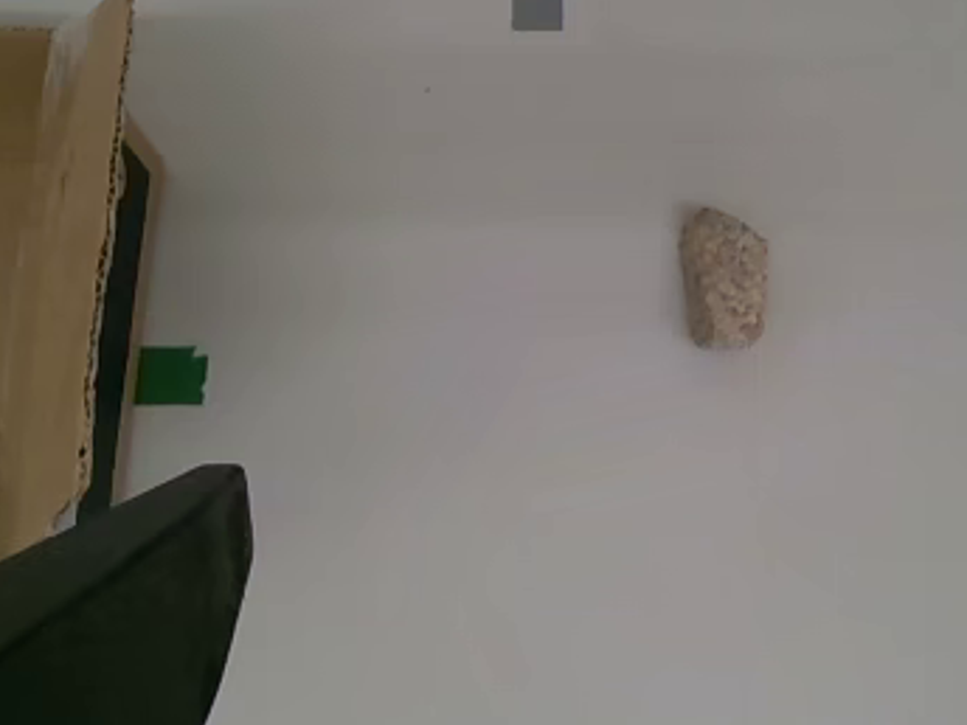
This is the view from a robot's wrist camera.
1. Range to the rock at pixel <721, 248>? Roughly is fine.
47 centimetres.
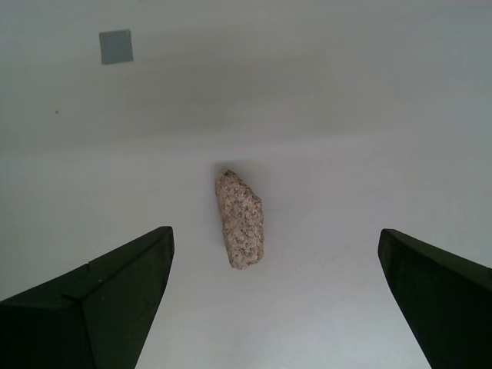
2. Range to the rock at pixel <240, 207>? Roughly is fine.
21 centimetres.
